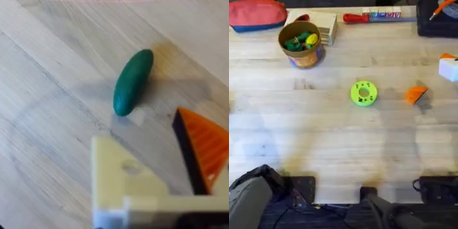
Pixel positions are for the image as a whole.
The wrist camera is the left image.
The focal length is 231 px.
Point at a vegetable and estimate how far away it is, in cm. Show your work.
Location: (133, 81)
Endpoints: (119, 116), (145, 49)
Apparent size = √((145 - 119)² + (116 - 49)²) = 72 px
Physical size ≈ 9.2 cm
Depth = focal length · physical size / apparent size = 231 · 9.2 / 72 = 29.5 cm
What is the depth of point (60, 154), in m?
0.330
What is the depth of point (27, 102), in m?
0.342
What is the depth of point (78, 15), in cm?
33.8
